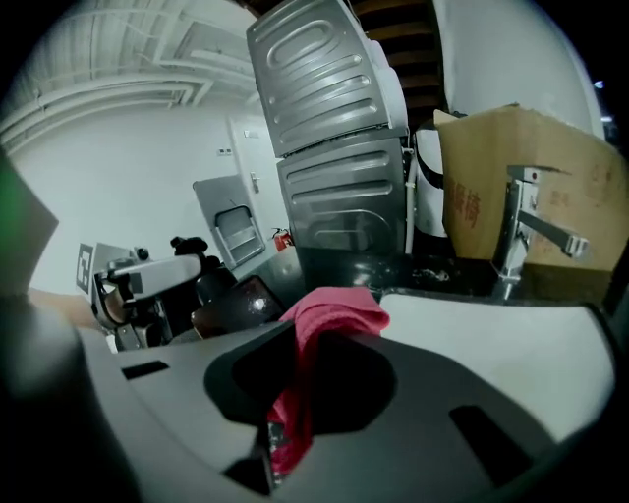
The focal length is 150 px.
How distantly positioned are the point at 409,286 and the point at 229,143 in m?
2.513

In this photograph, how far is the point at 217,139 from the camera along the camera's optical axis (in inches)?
61.30

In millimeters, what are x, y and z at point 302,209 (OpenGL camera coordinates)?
(-18, 183, -647)

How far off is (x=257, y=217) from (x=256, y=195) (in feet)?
1.124

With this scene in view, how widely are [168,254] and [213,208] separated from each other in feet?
2.433

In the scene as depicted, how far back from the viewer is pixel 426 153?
743mm

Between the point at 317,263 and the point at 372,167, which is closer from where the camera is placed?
the point at 317,263

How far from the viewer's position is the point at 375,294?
0.202 meters

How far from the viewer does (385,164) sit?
39.5 centimetres

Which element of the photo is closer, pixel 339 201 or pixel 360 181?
pixel 360 181

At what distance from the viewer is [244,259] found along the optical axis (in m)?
1.823

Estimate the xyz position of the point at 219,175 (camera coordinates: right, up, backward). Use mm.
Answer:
(-1149, 1003, -1686)

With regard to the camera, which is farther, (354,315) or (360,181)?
(360,181)

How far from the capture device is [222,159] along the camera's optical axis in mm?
1677

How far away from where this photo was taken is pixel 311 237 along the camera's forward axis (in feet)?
2.265

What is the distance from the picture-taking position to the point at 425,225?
900 mm

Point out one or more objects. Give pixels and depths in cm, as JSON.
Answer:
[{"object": "red cloth", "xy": [329, 315], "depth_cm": 9.4}]

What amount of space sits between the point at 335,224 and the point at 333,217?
30mm
